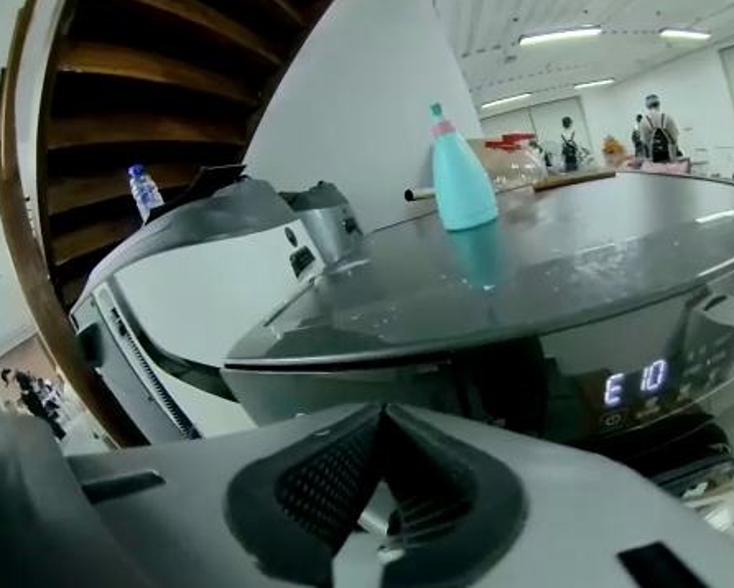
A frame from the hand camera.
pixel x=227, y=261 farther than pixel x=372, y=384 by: 286 millimeters
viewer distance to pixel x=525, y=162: 696 millimeters
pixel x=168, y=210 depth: 475 millimeters
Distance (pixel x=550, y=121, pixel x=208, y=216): 5412 millimeters
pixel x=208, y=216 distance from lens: 429 millimeters
